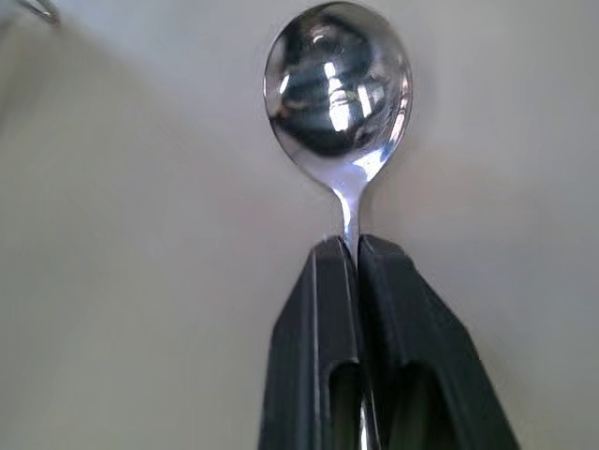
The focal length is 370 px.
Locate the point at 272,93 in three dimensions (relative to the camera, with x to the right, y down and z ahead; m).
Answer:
(-0.006, -0.040, 0.110)

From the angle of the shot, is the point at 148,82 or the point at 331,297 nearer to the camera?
the point at 331,297

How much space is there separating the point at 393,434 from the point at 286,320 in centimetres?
2.7

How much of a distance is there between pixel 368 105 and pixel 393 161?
1.8 cm

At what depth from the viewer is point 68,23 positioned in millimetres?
149

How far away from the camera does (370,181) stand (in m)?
0.104

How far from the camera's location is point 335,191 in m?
0.105

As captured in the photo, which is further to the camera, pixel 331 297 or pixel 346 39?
pixel 346 39

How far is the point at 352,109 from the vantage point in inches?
4.05

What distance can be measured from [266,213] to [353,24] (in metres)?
0.061

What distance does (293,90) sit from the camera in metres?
0.108

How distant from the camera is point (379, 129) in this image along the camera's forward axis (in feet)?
0.338

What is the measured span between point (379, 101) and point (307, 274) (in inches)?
2.20

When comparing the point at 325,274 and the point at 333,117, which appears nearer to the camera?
the point at 325,274

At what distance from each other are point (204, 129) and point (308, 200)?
4.5 cm

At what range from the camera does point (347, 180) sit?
0.343 feet

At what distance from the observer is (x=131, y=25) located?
147 millimetres

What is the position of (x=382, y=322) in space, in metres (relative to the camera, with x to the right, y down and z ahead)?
(0.015, 0.017, 0.063)

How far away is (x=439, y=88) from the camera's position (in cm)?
11.2

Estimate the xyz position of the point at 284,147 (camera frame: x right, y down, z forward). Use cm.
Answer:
(-0.3, -2.3, 10.9)

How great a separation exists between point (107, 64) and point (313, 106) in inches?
3.60
